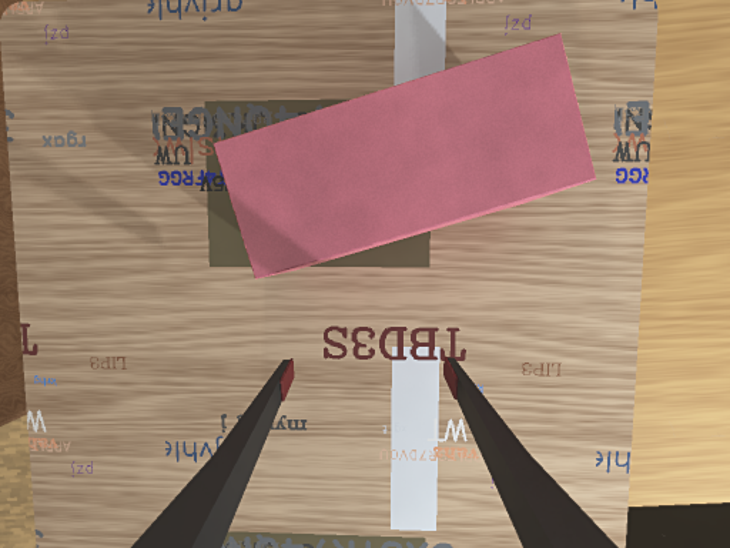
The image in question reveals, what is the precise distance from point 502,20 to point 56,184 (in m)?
0.29

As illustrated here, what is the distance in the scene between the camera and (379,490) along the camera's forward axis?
0.677 feet

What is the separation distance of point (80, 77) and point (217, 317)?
0.555 feet

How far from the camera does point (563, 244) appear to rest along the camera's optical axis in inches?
7.56

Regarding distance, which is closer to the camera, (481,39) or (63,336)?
(481,39)

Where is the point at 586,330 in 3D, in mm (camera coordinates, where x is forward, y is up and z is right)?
(195, -35, 136)

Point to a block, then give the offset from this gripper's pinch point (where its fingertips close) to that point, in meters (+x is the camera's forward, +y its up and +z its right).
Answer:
[408,159], offset (-0.018, 0.089, 0.016)

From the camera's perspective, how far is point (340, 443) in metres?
0.20

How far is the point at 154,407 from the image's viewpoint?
208 mm

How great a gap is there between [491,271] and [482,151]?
88mm

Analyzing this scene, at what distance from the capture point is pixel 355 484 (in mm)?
207

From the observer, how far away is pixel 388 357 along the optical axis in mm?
200

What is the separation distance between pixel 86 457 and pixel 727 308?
41.9 cm

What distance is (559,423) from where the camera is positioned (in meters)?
0.20

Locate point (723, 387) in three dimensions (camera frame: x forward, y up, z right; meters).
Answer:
(0.195, -0.070, 0.221)

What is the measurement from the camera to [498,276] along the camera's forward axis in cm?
19.4
